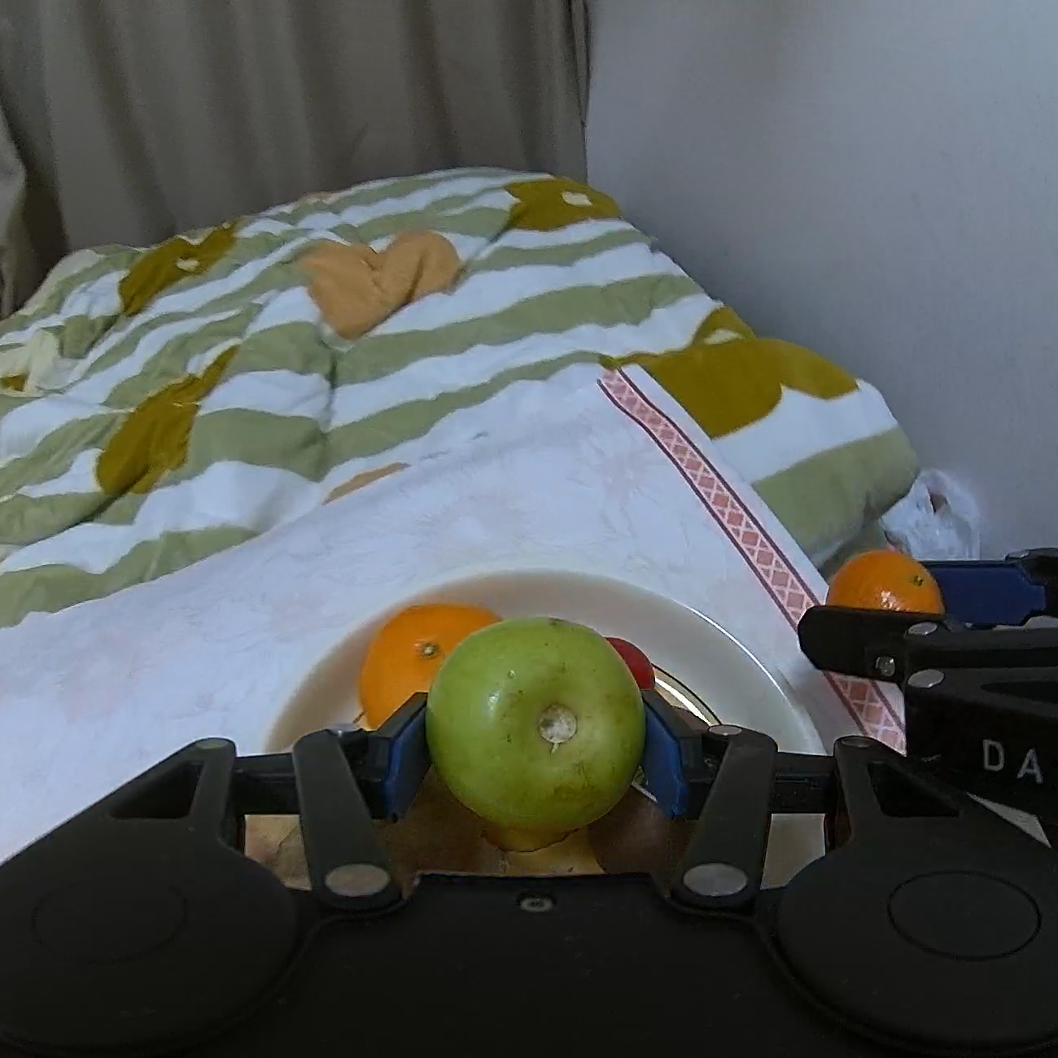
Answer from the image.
Input: Camera-frame coordinates of the green apple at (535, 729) (x right, y down, z forward), in inches?
Output: (0.0, 1.3, 4.8)
